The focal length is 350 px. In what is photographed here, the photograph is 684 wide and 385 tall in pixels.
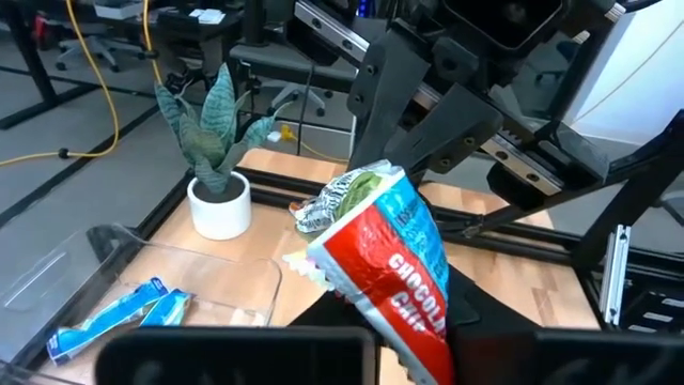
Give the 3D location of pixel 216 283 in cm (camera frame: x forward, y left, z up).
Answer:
(50.1, 18.7, -12.7)

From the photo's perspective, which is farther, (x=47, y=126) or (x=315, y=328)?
(x=47, y=126)

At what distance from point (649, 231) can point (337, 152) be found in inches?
81.14

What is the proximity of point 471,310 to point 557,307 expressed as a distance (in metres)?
0.601

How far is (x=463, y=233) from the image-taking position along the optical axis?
0.619 m

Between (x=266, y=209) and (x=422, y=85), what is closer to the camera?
(x=422, y=85)

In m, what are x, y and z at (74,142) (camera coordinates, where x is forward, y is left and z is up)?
(2.138, 1.691, 0.333)

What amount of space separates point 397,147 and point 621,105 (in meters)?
3.637

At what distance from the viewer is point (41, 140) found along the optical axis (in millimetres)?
2116

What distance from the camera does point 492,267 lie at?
59.6cm

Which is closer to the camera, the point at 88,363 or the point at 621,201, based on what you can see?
the point at 88,363

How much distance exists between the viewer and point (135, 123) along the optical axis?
2382 millimetres

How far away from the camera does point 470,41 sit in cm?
16.5

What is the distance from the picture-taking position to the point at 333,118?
9.729ft

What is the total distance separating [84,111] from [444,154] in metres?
3.020

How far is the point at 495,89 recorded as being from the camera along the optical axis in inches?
6.93

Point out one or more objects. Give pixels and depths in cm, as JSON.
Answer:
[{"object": "red-and-blue granola bar", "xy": [381, 251], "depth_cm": 6.9}]

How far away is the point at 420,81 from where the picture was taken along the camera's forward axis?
16.3 cm
